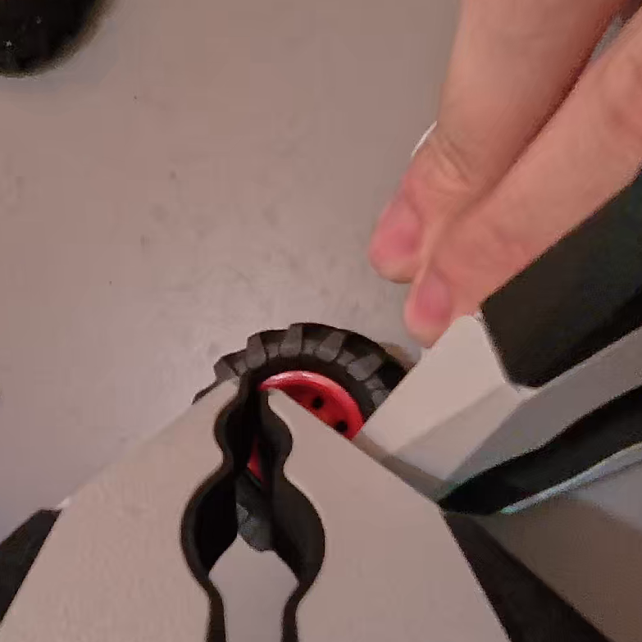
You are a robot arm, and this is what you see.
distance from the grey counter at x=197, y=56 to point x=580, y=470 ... 0.143m.
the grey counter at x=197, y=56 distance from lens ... 0.193m.
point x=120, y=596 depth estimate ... 0.075m.
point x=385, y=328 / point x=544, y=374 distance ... 0.084m.
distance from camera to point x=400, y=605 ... 0.077m.
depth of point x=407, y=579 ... 0.082m.
